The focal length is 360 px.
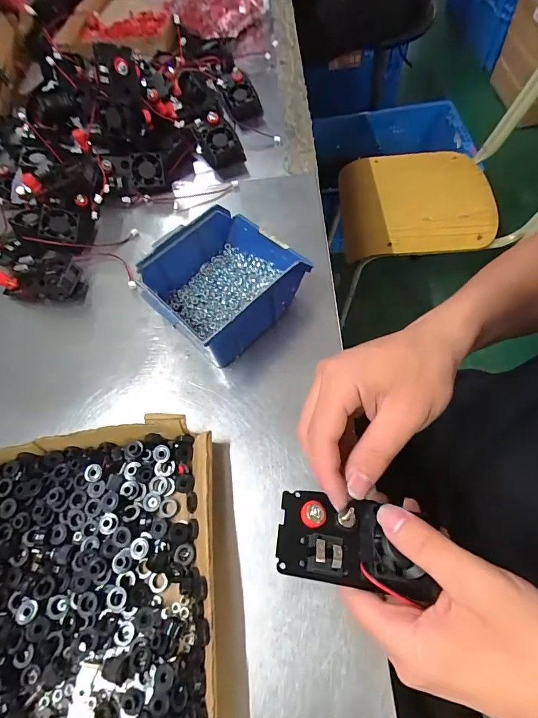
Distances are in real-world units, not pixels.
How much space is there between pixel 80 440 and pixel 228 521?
146 mm

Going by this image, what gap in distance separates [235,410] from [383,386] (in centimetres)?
16.2

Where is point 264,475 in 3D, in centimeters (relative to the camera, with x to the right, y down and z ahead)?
(-0.3, 10.1, 31.2)

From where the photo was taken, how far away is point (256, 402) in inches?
13.52

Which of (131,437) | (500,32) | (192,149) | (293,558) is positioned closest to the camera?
(293,558)

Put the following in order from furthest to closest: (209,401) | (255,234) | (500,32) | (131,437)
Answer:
1. (500,32)
2. (255,234)
3. (209,401)
4. (131,437)

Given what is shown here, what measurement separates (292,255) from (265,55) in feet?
1.700

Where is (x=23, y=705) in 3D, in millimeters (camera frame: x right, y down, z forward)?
(-166, 234, 244)

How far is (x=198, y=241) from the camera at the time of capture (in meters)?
0.407

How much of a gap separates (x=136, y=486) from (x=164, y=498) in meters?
0.027

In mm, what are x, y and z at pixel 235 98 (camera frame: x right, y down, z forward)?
(-51, -398, 552)

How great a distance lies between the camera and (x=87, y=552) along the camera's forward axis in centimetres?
28.3

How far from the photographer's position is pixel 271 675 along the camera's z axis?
25.1 cm

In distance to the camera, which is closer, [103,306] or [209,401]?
[209,401]

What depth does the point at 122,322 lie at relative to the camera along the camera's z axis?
1.336 feet

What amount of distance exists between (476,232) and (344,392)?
0.811 m

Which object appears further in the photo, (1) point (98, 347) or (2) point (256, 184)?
(2) point (256, 184)

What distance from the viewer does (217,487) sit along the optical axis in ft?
1.028

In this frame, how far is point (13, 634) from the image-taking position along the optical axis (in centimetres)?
26.0

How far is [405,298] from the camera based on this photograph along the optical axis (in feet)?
4.626

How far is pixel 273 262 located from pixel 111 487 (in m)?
0.265

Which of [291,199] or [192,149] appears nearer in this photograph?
[291,199]

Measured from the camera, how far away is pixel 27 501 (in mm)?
304
